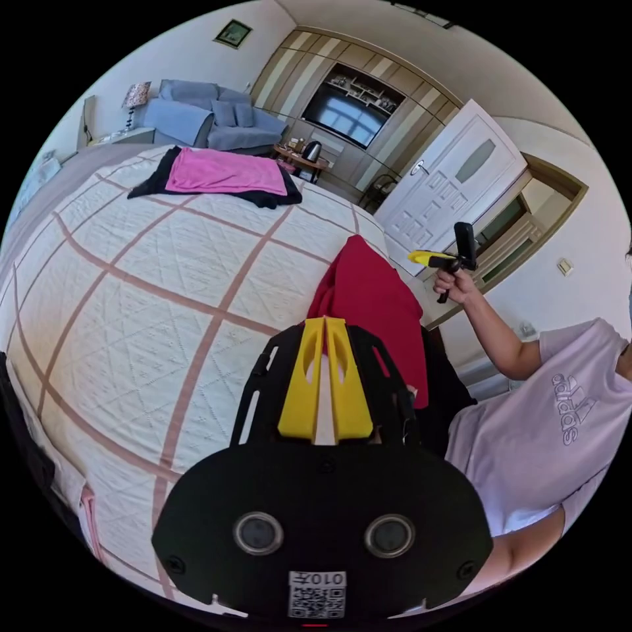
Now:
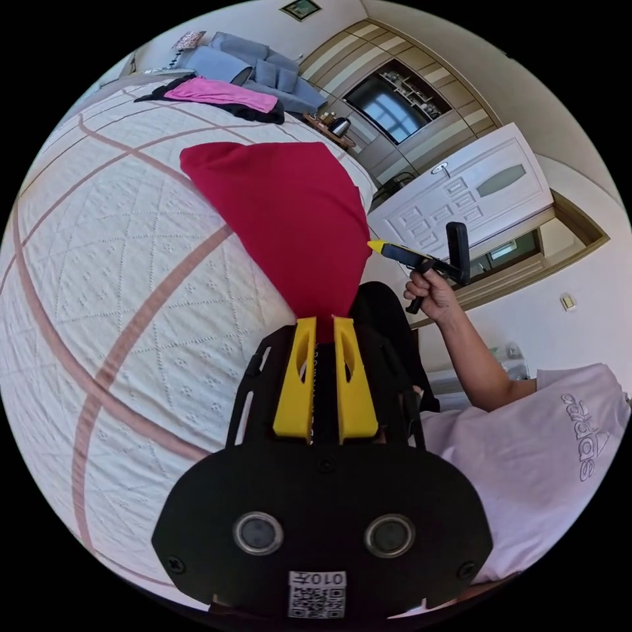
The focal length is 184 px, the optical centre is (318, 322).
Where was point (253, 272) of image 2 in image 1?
hidden
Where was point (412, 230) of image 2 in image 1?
[406, 232]
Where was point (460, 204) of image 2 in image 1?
[444, 196]
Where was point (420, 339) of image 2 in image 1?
[443, 336]
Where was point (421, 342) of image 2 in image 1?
[444, 339]
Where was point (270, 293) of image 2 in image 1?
hidden
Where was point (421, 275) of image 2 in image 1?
moved
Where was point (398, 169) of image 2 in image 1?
[373, 173]
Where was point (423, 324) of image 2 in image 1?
[442, 321]
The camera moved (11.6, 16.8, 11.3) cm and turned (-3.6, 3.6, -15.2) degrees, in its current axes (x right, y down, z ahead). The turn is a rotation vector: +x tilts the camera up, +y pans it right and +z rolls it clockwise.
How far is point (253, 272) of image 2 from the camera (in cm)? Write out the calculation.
Match in image 1: hidden, so can't triangulate
Depth ≈ 17.2 cm
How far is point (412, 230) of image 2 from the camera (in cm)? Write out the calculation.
Match in image 1: (406, 232)
Lens distortion: too large to triangulate
Depth ≈ 178.5 cm
